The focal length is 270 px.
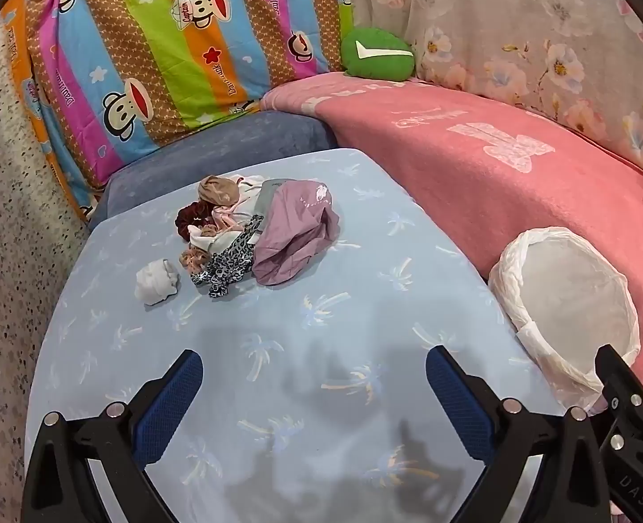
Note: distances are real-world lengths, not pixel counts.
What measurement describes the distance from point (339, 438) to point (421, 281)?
184 millimetres

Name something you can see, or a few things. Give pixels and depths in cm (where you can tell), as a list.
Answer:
- leopard-print scrunchie (227, 265): 27.2 cm
- white wad (158, 280): 28.9 cm
- green cushion (375, 53): 97.3 cm
- striped monkey-print quilt (153, 60)
- dark red scrunchie (191, 218): 37.2 cm
- light blue table (353, 247): 33.8 cm

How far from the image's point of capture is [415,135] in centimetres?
51.6

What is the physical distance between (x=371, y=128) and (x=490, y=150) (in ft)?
0.973

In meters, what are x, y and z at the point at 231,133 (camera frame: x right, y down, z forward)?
(-0.305, -0.438, 0.826)

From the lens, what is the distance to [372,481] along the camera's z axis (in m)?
0.156

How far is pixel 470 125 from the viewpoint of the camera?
537 mm

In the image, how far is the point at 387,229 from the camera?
0.356m

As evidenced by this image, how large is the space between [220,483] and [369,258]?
0.931 ft

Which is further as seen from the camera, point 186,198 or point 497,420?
point 186,198

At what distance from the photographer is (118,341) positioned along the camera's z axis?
26.7 cm

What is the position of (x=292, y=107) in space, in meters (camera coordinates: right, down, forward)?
(-0.099, -0.547, 0.862)

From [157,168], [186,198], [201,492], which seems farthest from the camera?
[157,168]

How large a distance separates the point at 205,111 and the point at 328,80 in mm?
529

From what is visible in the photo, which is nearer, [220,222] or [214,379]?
[214,379]

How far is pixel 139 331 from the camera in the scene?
0.910 feet

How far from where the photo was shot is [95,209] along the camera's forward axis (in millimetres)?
750

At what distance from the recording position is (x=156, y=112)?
73.5 centimetres
